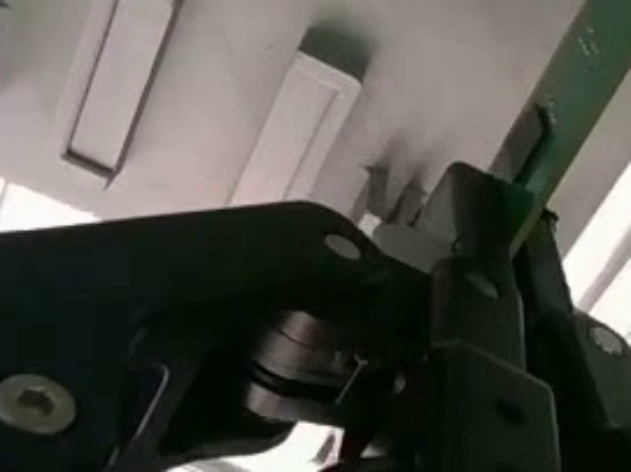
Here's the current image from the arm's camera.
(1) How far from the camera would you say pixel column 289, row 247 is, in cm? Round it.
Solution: 11 cm.
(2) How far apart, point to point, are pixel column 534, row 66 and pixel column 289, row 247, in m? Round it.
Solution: Close to 0.13 m.
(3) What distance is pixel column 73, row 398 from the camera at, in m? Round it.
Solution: 0.08 m from the camera.
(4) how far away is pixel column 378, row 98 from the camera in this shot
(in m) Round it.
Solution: About 0.23 m from the camera.
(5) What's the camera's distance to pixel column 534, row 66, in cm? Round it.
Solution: I'd say 22 cm.
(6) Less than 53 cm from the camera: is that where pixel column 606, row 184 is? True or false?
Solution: true
